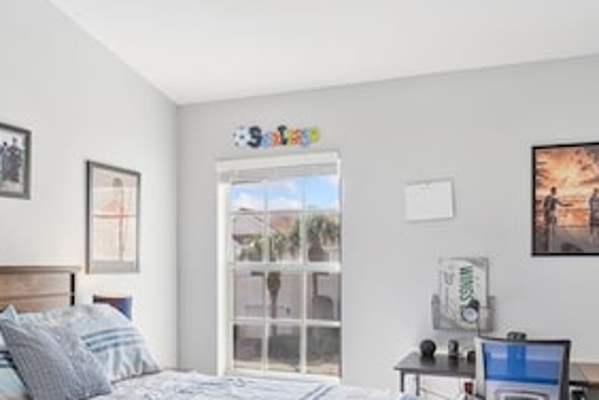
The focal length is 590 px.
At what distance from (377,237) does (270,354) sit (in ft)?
3.94

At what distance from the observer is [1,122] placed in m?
3.04

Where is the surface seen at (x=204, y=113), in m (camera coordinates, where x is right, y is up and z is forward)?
(-0.72, 0.61, 4.52)

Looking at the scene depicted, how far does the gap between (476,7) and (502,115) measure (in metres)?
0.79

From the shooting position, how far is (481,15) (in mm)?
3273

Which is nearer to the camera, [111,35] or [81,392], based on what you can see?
[81,392]

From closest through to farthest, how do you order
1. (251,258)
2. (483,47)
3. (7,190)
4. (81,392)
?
(81,392)
(7,190)
(483,47)
(251,258)

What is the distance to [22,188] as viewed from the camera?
123 inches

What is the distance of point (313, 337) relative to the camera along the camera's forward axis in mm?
4154

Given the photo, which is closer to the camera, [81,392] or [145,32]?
[81,392]

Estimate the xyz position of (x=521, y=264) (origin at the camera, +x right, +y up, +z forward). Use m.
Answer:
(1.34, -0.41, 3.59)

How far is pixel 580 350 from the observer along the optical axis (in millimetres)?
3431

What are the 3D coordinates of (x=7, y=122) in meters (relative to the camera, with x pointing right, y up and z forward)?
(-1.52, 0.39, 3.09)

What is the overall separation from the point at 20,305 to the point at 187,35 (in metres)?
1.83

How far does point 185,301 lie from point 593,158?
114 inches

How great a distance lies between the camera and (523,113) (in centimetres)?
370

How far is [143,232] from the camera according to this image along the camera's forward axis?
13.4ft

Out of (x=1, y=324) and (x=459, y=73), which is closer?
(x=1, y=324)

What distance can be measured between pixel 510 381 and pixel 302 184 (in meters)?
2.04

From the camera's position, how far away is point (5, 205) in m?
3.04

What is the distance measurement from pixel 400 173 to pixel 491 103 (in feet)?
2.25

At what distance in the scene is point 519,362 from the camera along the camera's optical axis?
2768 millimetres

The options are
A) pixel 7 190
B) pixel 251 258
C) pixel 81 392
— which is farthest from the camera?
pixel 251 258
